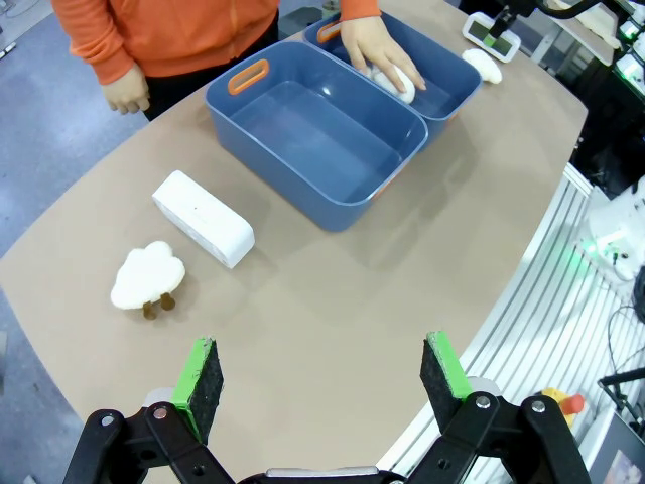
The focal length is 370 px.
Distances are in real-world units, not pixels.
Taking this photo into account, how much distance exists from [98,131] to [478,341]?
1865 mm

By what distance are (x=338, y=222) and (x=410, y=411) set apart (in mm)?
264

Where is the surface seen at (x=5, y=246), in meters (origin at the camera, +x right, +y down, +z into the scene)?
(-1.503, -0.004, 1.264)

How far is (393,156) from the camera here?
55.8 centimetres

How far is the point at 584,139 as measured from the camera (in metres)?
1.62

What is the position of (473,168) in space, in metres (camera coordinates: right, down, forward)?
(0.261, -0.136, 0.586)

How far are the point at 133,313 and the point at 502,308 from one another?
0.64 metres

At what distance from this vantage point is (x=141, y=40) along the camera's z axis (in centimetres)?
49.7

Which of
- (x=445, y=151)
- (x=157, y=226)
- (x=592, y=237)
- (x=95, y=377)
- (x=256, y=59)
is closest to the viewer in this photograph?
(x=95, y=377)

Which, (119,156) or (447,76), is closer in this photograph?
(119,156)

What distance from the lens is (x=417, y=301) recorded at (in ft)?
1.59

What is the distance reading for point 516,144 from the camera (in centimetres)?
62.9

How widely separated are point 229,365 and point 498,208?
0.48m

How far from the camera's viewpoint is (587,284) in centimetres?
70.4

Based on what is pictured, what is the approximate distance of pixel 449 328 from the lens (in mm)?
478

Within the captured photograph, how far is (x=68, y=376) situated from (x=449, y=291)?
54.5cm

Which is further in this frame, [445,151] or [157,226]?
[445,151]

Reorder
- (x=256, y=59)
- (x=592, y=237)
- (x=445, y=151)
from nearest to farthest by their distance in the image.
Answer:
(x=256, y=59), (x=445, y=151), (x=592, y=237)

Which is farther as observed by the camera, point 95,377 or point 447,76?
point 447,76

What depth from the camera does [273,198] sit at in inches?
20.32

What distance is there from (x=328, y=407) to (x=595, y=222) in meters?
0.78

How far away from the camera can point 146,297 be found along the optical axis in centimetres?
41.2

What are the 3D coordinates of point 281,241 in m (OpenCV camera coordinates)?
(-0.055, -0.008, 0.493)
